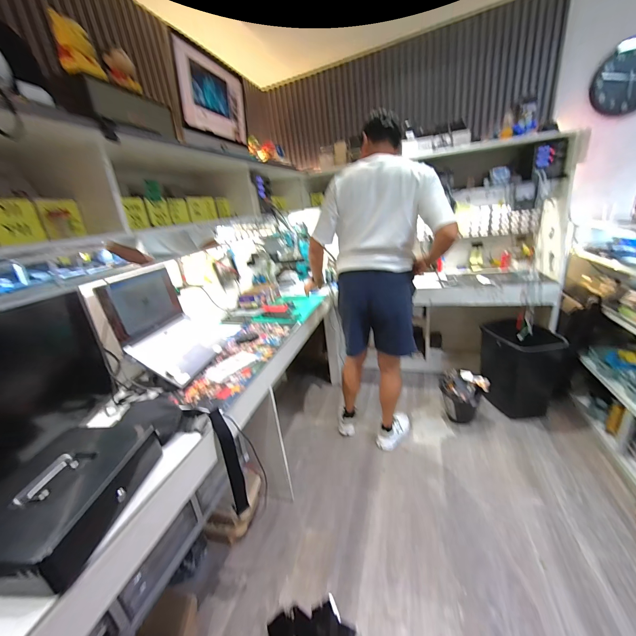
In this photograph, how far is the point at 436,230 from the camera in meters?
1.105

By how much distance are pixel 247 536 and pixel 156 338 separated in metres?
0.918

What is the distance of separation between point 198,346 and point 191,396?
0.316 metres

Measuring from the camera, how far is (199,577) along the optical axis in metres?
1.124

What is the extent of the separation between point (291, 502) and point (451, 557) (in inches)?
26.09

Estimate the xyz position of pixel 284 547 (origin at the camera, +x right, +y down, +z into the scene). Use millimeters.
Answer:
(-137, 934, 1176)

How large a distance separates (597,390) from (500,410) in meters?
0.492

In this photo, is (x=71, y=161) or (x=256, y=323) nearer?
(x=71, y=161)

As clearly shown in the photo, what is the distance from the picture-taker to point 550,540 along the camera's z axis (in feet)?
3.591

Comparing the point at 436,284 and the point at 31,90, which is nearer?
the point at 31,90

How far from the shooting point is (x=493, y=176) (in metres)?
1.618

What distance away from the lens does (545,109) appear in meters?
1.677

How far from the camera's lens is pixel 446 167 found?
1.645 m

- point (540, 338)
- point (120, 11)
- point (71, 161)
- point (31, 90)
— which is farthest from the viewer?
point (540, 338)

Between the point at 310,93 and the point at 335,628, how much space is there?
2.738m

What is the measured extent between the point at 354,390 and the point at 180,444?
3.446ft

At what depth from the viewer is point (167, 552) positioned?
80.6 cm

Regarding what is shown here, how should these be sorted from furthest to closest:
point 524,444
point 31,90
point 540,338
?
point 540,338, point 524,444, point 31,90

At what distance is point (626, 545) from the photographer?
1.058 metres

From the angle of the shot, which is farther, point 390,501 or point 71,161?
point 390,501

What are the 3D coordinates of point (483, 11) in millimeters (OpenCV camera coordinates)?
(939, -1738, 1635)

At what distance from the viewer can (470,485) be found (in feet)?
4.376

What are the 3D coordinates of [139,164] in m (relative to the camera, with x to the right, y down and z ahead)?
(-0.689, -0.594, 1.116)
